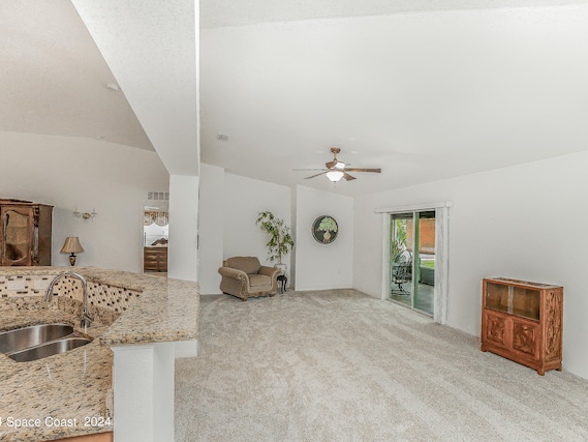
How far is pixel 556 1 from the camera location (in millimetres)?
1551

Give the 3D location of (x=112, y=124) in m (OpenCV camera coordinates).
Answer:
(-2.73, -1.44, 4.73)

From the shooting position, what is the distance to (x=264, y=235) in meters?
7.52

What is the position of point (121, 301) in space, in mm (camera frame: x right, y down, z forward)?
(-1040, 487, 1902)

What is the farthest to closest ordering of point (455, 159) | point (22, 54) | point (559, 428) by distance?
point (455, 159) > point (22, 54) > point (559, 428)

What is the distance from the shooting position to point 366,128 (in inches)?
136

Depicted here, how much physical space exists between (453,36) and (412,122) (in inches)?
50.1

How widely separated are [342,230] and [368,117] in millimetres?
4708

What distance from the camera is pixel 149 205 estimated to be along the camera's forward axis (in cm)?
621

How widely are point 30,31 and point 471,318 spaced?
5.66 m

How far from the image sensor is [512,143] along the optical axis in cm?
327

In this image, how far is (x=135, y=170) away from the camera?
6.16m

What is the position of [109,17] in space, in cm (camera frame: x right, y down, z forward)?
(-63, -69, 107)

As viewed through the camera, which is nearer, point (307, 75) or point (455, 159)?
point (307, 75)

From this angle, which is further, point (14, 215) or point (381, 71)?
point (14, 215)

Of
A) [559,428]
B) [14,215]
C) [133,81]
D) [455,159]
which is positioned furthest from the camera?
[14,215]

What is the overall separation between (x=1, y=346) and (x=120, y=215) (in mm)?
4728

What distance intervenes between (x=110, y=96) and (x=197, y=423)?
3.52 metres

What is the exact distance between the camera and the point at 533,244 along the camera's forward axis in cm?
364

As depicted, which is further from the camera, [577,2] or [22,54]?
[22,54]

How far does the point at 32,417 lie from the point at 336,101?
287cm

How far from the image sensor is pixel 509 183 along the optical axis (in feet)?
12.9

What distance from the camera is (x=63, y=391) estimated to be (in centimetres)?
110
